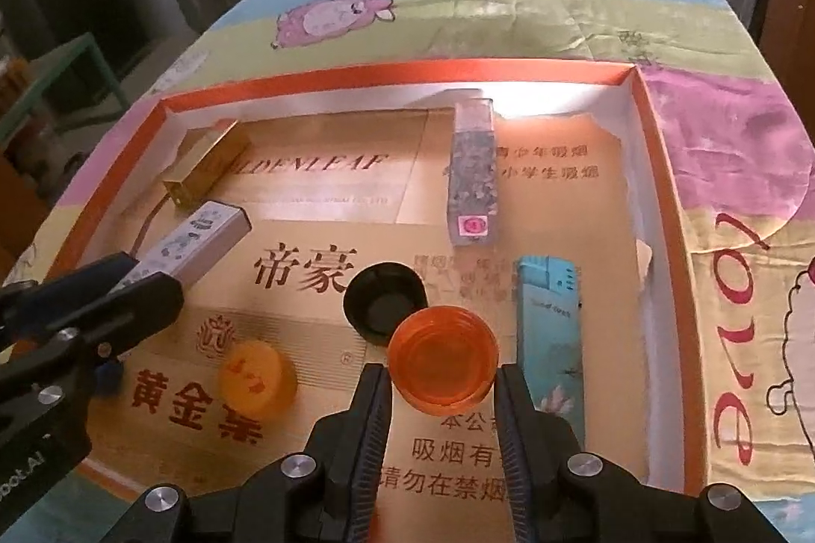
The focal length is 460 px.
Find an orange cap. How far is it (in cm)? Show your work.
Pixel: (444, 355)
Edges: (443, 306), (443, 416)
Size in pixels = 416 - 306 = 110 px
Physical size: about 3.1 cm
Distance from the camera = focal length * physical size / size in pixels = 460 * 3.1 / 110 = 13.0 cm
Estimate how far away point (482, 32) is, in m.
0.303
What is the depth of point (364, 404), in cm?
10.0
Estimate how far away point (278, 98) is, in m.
0.252
